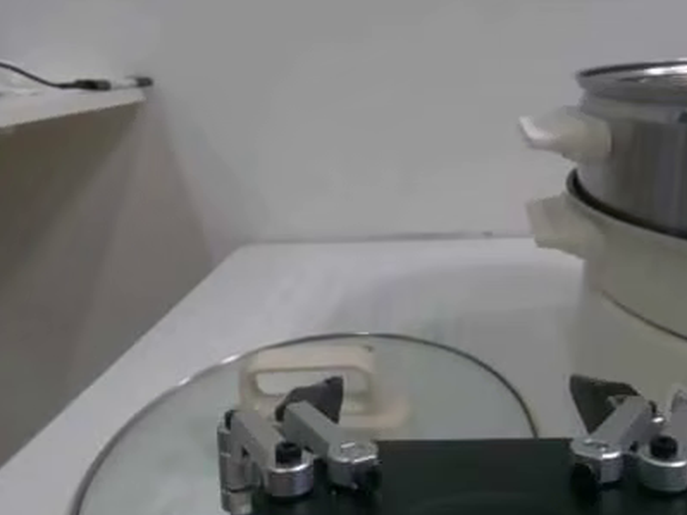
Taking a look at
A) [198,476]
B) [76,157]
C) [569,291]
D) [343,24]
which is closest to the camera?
[198,476]

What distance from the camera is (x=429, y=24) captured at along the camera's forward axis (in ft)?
2.082

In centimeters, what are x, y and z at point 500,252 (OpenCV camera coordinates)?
(18.7, -0.6, 65.6)

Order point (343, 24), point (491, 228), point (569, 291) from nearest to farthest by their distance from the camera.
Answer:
point (569, 291), point (343, 24), point (491, 228)

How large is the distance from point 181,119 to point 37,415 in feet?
1.721

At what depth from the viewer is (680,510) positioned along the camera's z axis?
135 mm

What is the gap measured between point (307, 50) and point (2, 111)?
30.9 centimetres

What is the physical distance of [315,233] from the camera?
0.755m

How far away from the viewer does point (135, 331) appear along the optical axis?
33.49 inches

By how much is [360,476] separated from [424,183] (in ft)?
1.888

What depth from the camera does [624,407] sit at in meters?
0.171

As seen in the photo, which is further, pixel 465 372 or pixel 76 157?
pixel 76 157

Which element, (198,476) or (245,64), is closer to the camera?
(198,476)

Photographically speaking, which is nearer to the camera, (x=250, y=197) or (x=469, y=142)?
(x=469, y=142)

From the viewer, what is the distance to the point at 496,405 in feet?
1.256

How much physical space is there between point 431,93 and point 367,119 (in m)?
0.083

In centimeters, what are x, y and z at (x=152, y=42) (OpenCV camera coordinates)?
(-22.3, -25.5, 70.8)

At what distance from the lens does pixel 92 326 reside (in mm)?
859

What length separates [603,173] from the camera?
0.998 feet

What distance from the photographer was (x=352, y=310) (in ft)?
1.830

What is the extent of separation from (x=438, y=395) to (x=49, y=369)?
70.1 centimetres

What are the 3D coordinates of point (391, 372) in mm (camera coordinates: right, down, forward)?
(38, 89, 438)

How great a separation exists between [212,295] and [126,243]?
0.774ft
